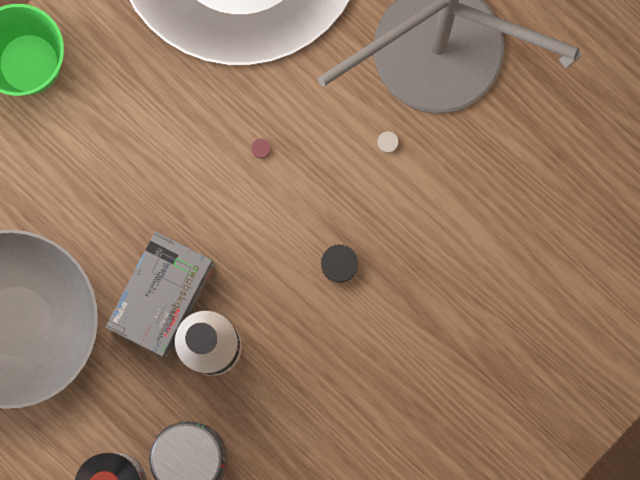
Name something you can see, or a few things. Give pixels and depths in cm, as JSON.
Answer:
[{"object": "cap", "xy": [260, 148], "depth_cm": 288.6}, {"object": "box", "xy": [160, 294], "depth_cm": 281.5}]

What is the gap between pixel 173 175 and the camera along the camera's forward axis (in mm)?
2899

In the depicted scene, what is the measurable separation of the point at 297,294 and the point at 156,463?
0.243m

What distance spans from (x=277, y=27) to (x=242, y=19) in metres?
0.038

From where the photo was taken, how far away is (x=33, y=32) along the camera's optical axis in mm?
2894

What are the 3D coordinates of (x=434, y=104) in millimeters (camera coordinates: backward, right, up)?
(-2888, 117, 139)

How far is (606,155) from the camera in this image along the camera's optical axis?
9.504 ft

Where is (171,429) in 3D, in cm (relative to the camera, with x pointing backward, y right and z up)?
(-277.6, -14.6, -18.6)

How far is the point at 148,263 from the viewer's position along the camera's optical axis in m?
2.818

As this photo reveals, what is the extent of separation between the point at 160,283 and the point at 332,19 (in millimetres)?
327

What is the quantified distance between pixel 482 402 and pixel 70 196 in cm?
47.2

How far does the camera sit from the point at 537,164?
2.897 metres

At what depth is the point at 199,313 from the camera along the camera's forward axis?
2.744 metres

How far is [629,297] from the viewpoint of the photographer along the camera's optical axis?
288.6 cm

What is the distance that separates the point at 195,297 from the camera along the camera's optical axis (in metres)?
2.850
